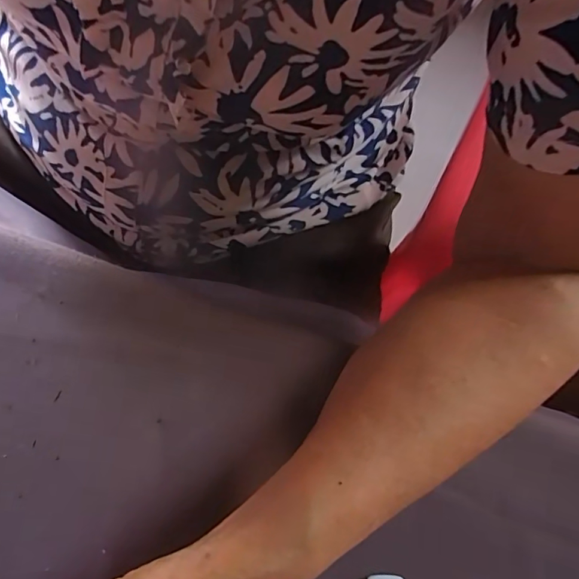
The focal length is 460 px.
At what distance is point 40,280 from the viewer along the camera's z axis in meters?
0.250

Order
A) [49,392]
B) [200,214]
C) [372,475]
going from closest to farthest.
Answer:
[372,475]
[49,392]
[200,214]

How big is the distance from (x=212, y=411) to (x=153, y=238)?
0.164 m

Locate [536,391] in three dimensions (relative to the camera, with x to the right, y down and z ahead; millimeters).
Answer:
(106, 47, 215)

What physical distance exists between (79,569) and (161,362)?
115 mm

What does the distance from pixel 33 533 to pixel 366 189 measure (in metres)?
0.311

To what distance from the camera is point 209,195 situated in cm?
30.8

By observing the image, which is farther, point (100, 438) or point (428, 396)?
point (100, 438)

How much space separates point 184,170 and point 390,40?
14.3cm

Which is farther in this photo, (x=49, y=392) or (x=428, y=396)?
(x=49, y=392)

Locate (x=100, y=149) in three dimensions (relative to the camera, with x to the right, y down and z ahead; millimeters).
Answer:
(-121, -87, 293)

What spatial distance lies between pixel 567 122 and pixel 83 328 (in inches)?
9.25

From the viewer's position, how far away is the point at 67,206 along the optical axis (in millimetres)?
355

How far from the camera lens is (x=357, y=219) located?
36.4 cm

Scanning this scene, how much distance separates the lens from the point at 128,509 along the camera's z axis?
21.3cm

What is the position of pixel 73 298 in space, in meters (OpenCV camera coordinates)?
(-0.124, 0.005, 0.251)

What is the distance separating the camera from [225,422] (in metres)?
0.235

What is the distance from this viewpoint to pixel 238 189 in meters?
0.312

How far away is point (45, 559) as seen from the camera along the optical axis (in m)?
0.198

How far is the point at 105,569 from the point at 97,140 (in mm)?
250

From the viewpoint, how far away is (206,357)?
0.810 ft

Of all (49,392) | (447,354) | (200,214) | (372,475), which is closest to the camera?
(372,475)
